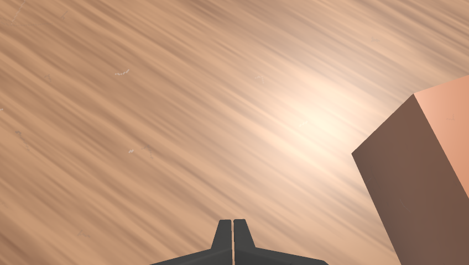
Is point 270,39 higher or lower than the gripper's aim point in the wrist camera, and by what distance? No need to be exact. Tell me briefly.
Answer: Move 7 centimetres up.
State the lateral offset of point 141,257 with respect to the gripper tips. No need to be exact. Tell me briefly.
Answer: 3 centimetres to the left.
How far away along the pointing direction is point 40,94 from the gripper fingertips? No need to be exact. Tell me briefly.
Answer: Around 4 centimetres to go.
